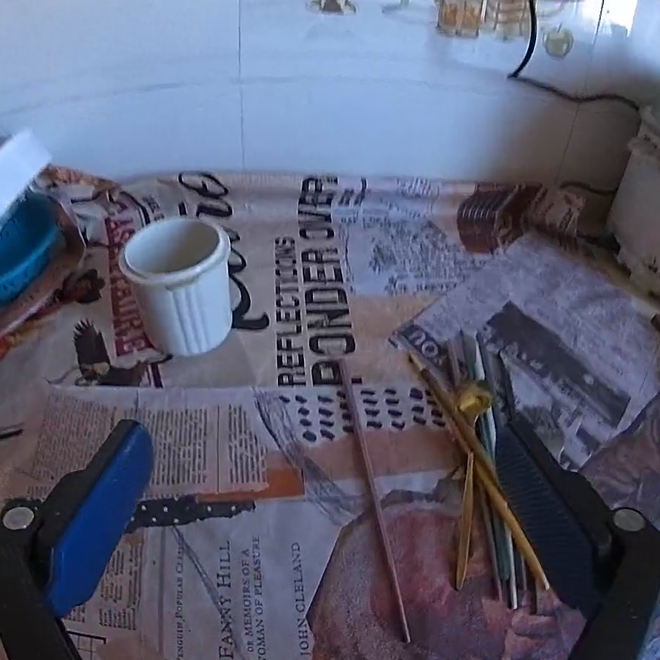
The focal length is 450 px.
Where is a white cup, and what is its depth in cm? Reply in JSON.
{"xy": [190, 308], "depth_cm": 34.4}
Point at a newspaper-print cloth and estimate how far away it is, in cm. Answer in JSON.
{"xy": [239, 628], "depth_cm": 22.0}
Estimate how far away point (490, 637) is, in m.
0.216
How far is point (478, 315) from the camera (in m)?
0.438
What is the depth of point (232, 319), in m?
0.410
